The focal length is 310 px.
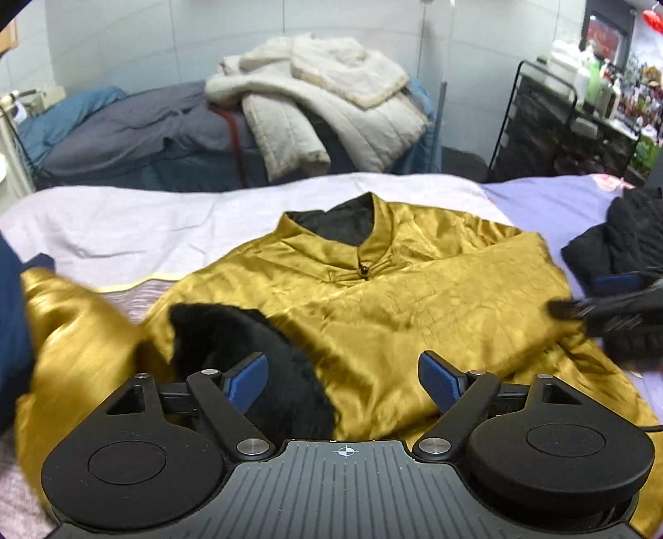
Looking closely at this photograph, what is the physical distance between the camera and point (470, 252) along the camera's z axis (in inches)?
13.97

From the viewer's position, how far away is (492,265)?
307 mm

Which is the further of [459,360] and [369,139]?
[369,139]

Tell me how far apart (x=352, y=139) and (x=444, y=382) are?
0.619 metres

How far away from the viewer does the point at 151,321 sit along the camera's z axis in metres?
0.276

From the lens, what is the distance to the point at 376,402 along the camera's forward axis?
0.753 ft

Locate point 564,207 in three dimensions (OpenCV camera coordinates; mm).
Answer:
(429, -141, 475)

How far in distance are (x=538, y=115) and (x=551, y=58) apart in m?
0.243

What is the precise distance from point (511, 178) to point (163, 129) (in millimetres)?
1253

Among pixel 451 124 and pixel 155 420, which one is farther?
pixel 451 124

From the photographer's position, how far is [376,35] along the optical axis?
3.172 ft

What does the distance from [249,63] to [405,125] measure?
0.570m

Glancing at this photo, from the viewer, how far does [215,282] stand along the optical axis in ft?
1.017

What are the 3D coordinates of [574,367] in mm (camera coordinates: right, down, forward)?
(258, 97, 262)

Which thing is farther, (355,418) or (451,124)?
(451,124)

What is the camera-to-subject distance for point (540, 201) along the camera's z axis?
0.488 meters

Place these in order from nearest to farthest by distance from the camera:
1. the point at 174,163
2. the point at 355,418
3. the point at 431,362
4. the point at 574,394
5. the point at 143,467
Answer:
the point at 143,467
the point at 574,394
the point at 431,362
the point at 355,418
the point at 174,163

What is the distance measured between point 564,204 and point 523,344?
0.403 m

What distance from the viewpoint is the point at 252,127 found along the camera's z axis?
64.4 cm

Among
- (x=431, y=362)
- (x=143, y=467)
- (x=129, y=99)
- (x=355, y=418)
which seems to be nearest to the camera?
(x=143, y=467)

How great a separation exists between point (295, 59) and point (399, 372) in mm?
782

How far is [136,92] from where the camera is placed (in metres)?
1.191

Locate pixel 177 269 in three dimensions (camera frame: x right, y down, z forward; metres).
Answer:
(-0.215, -0.015, 0.361)
